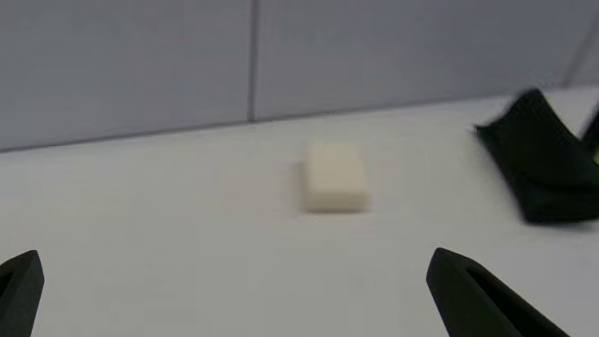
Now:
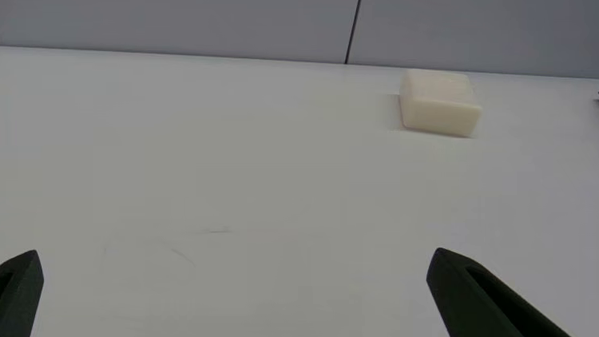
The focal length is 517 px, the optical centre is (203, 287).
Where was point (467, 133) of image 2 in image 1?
[363, 208]
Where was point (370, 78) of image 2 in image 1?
[274, 140]
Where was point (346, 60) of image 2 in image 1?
[249, 117]
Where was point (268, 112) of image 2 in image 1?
[185, 211]
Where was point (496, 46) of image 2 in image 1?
[384, 87]
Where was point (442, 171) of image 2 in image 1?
[342, 263]
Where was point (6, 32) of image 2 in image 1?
out of view
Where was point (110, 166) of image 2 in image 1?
[54, 320]
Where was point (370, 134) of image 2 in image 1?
[277, 225]
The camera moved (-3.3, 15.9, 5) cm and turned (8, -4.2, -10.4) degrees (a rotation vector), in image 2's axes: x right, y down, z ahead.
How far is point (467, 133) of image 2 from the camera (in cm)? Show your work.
Same point in image 1: (363, 208)
Lens distortion: small
Without the rotation = (363, 208) rotated by (-8, 4.2, 10.4) degrees = (409, 313)
Parallax in y = 313 - 133 = 180 px
Pixels from centre = 313 - 287 = 26 px
Depth = (focal length · move down - pixels from centre · move ahead) / parallax = (517 · 15.9 - 26 · 5) / 180 = (8220.3 - 130) / 180 = 8090.3 / 180 = 44.9 cm
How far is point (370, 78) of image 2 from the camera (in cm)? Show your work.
Same point in image 1: (274, 140)
Lens distortion: small
Without the rotation = (274, 140) rotated by (-8, 4.2, 10.4) degrees = (329, 232)
Parallax in y = 232 - 78 = 154 px
Pixels from centre = 232 - 287 = -55 px
Depth = (focal length · move down - pixels from centre · move ahead) / parallax = (517 · 15.9 - (-55) · 5) / 154 = (8220.3 - (-275)) / 154 = 8495.3 / 154 = 55.2 cm
